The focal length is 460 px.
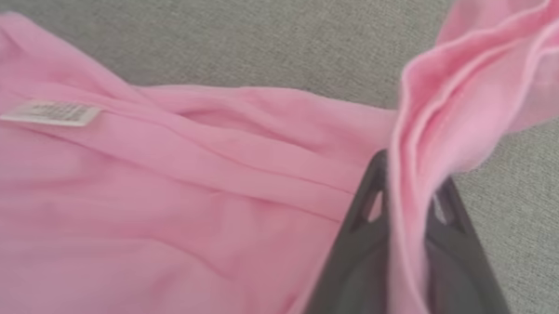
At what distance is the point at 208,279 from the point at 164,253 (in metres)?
0.019

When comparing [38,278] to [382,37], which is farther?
[382,37]

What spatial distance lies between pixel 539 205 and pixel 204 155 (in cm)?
17.0

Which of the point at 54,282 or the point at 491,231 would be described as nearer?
the point at 54,282

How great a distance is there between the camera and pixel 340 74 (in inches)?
9.41

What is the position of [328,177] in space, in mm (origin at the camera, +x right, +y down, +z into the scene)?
(21, 9, 195)

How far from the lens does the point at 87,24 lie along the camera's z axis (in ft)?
0.789

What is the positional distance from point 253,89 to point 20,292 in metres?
0.109

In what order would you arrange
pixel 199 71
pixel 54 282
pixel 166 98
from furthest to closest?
1. pixel 199 71
2. pixel 166 98
3. pixel 54 282

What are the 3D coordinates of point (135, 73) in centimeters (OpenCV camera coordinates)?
(-6.6, -4.0, 23.5)

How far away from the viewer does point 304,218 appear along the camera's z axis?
193mm

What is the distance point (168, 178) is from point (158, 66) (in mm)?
67

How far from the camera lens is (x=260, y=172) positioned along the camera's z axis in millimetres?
198

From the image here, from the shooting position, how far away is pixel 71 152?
195 mm

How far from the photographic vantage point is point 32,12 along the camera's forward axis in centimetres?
24.1

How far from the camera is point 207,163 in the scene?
198 mm

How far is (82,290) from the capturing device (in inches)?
7.23
